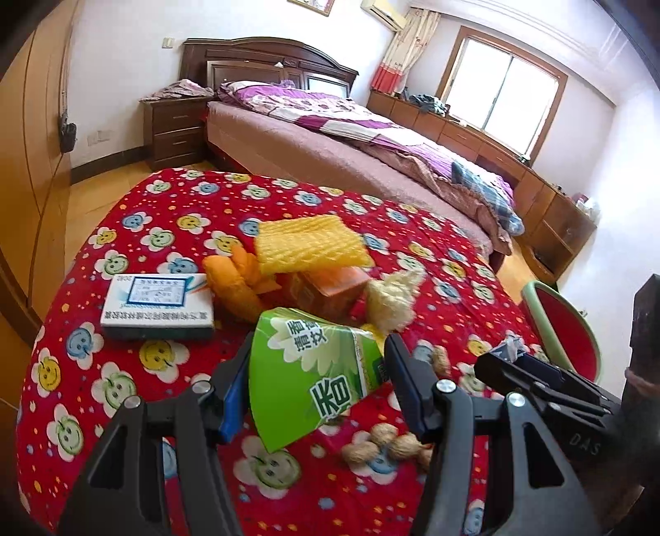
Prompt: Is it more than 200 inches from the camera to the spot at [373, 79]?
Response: No.

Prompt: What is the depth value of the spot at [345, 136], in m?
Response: 1.075 meters.

